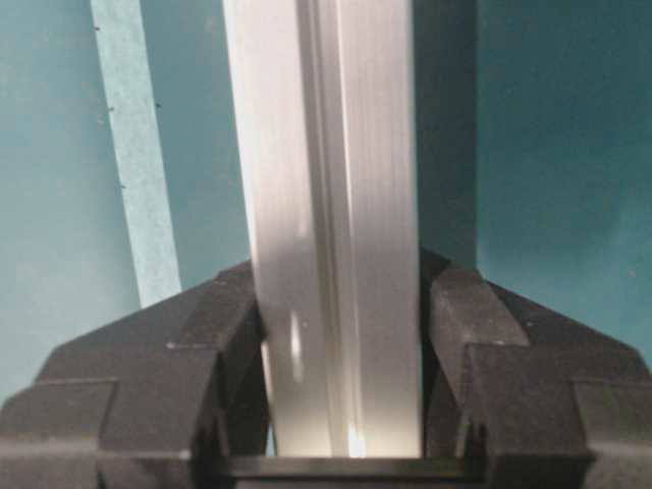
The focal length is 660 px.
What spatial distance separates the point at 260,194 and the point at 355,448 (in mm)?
53

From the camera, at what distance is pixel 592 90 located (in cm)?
16.2

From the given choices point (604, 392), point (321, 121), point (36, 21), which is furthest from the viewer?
point (36, 21)

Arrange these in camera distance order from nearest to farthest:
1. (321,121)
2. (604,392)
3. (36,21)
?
(604,392)
(321,121)
(36,21)

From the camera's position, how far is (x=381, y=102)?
107 mm

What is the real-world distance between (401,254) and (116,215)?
8.9 cm

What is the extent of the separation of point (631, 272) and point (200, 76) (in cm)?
12.4

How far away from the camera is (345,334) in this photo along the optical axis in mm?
122

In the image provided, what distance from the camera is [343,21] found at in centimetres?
10.4

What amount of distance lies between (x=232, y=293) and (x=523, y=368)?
52 millimetres

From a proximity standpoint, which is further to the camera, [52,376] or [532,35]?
[532,35]

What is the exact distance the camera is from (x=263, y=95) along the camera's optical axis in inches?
4.22

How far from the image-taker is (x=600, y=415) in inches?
2.96

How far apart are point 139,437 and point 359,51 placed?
67 millimetres

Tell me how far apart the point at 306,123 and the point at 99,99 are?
0.076 m

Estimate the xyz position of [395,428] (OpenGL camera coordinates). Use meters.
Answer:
(0.014, -0.033, -0.124)

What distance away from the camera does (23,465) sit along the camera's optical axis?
0.228ft

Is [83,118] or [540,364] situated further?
[83,118]

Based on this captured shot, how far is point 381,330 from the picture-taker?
0.118 metres

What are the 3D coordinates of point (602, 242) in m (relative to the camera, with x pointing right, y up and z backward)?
(0.075, 0.003, -0.176)

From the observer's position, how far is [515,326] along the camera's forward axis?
9.8 centimetres

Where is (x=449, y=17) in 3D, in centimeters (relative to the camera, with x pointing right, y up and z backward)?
(3.0, 5.6, -15.6)

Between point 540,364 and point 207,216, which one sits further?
point 207,216
